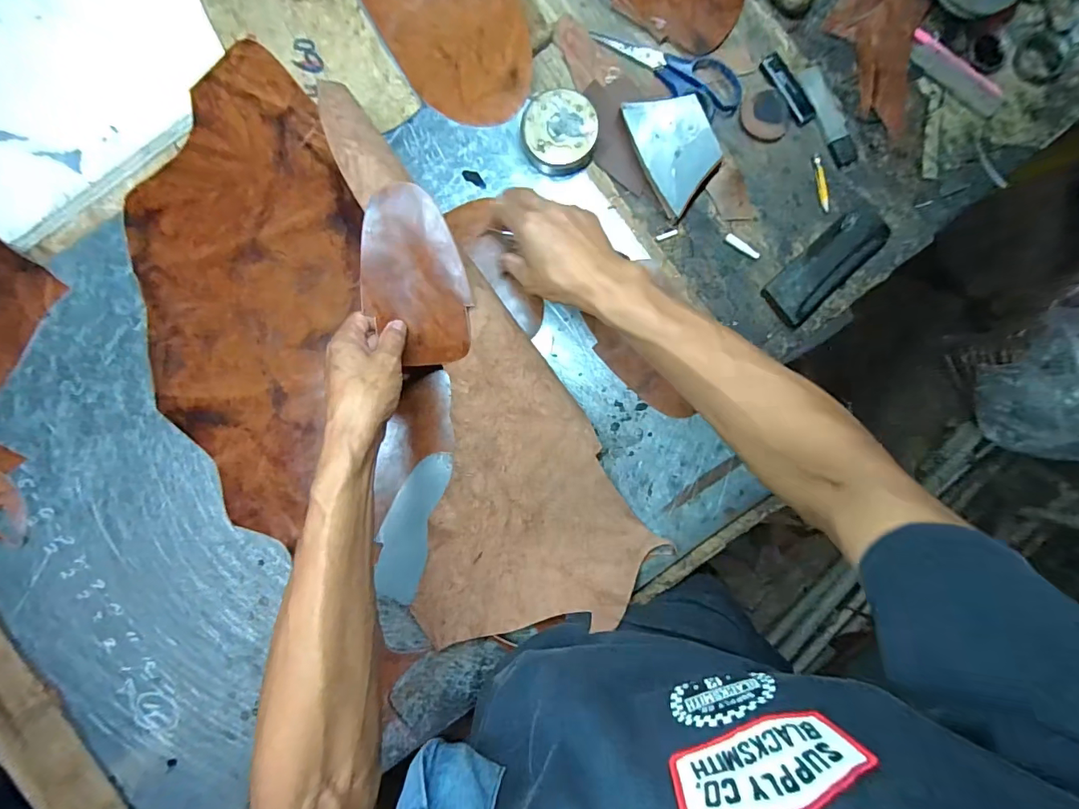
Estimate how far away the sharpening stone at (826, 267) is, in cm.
50.2
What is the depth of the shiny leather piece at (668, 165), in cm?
49.0
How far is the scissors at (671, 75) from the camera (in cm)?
49.9
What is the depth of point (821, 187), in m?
0.51
